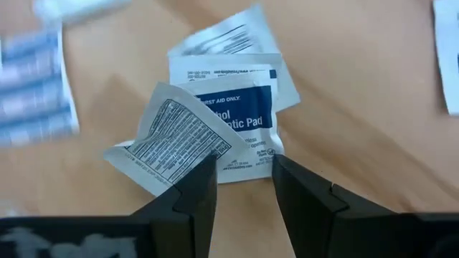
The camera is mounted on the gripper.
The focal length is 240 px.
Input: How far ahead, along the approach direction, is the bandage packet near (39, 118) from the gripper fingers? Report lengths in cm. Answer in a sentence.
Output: Depth-wise, along the approach, the bandage packet near (39, 118) lies in front of the fingers by 2.3 cm.
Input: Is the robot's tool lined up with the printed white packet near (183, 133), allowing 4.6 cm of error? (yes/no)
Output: yes
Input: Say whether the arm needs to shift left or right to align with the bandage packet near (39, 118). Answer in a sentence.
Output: To bring the tool in line with the bandage packet near (39, 118), nudge it left.
